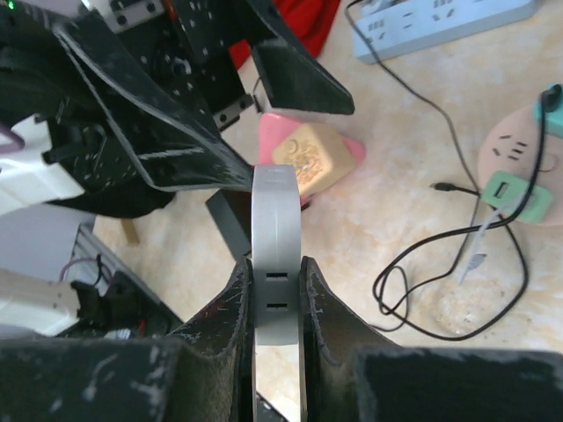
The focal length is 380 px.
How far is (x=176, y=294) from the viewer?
63.5cm

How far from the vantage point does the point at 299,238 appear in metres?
0.124

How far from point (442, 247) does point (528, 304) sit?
0.285 feet

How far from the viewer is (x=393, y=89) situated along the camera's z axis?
0.414 meters

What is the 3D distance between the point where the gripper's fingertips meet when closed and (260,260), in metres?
0.025

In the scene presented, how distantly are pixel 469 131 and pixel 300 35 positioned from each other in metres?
0.244

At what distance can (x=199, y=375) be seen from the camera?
4.3 cm

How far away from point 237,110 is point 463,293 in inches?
10.38

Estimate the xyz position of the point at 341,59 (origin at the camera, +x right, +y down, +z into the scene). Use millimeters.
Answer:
(74, -185, 461)

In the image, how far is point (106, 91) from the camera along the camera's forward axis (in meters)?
0.203

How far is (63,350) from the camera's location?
0.035 meters

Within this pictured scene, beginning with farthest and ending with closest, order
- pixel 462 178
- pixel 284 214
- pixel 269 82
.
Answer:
1. pixel 462 178
2. pixel 269 82
3. pixel 284 214

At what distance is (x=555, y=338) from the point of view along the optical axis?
0.303 m

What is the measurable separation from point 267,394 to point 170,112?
1.370 feet

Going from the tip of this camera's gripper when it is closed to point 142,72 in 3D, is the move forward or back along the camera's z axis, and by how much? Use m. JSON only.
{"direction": "forward", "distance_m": 0.049}

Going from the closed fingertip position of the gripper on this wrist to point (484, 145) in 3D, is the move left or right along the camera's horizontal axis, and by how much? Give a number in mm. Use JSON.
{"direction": "right", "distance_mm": 176}

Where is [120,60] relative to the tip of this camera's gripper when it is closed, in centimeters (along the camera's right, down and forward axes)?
(-8.2, -9.8, 4.5)

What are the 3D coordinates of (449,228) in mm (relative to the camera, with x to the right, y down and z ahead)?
(164, 17, 365)

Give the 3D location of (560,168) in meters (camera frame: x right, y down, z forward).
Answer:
(0.218, -0.033, 0.287)

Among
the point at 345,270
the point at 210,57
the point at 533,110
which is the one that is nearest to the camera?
the point at 210,57

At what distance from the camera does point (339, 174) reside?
38.6 centimetres

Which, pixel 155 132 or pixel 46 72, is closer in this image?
pixel 155 132

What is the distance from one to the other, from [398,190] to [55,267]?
0.820 meters

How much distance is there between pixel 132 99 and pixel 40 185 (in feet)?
0.612

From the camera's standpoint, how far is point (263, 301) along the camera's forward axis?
5.00 inches

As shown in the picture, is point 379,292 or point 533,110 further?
point 379,292

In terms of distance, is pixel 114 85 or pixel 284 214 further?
pixel 114 85
